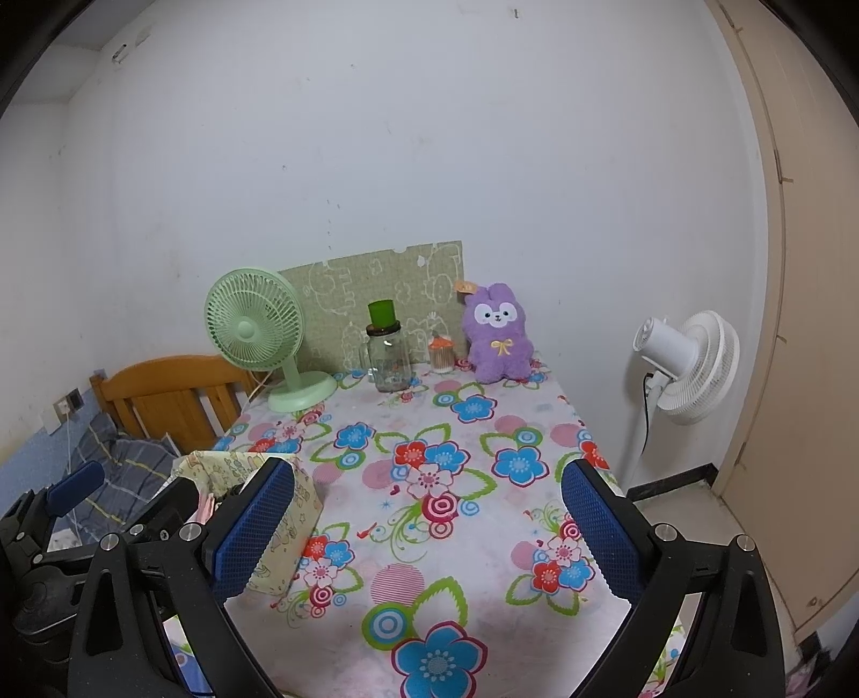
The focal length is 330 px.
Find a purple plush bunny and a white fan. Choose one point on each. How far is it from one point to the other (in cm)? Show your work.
Purple plush bunny: pixel (493, 318), depth ≈ 67.7 cm
White fan: pixel (696, 360), depth ≈ 57.6 cm
Gap in the image plane ≈ 49.0 cm
Depth gap = 67.7 − 57.6 = 10.1 cm
Distance = √(gap in the image plane² + depth gap²) = √(49.0² + 10.1²) = 50.0 cm
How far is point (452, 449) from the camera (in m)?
0.50
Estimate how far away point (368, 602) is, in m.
0.28
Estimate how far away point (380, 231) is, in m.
0.70
